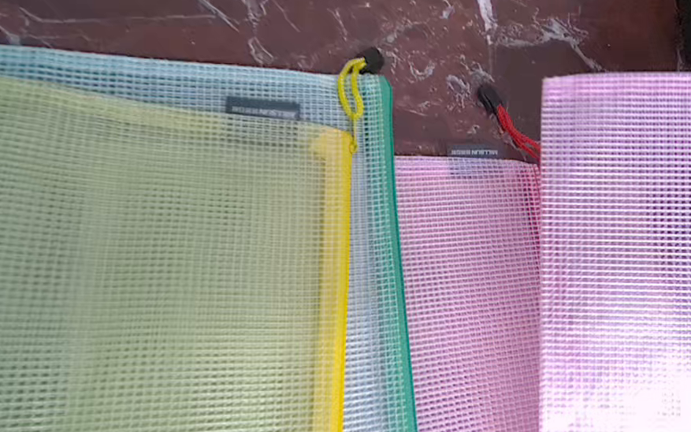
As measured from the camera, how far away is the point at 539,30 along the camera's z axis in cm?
35.8

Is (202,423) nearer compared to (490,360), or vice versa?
(202,423)

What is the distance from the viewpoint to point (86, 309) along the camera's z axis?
25.2 centimetres

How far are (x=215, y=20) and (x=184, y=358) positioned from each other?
0.545ft

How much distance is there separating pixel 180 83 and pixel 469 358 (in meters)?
0.197

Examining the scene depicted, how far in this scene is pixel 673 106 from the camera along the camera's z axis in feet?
0.655

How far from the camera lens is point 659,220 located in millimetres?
201

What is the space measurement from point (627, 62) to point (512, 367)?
0.803 feet

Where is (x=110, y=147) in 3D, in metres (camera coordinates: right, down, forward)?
(-0.102, -0.030, 0.272)

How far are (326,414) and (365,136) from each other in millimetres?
133

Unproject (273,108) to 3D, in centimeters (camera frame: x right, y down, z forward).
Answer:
(-3.4, -5.3, 29.0)

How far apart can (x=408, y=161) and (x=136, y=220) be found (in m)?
0.136

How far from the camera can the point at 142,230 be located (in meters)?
0.264

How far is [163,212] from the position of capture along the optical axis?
0.879 feet

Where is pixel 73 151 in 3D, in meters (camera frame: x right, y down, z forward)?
(-0.115, -0.027, 0.269)

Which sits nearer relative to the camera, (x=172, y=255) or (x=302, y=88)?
(x=172, y=255)

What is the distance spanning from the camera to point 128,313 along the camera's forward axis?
253 millimetres

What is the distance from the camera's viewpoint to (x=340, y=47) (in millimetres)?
318

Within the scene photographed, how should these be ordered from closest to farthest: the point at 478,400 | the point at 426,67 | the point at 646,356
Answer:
the point at 646,356
the point at 478,400
the point at 426,67

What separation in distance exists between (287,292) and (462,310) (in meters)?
0.092

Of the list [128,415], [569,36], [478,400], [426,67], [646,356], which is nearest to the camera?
[646,356]

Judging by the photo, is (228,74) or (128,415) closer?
(128,415)

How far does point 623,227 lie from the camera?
21.0 centimetres
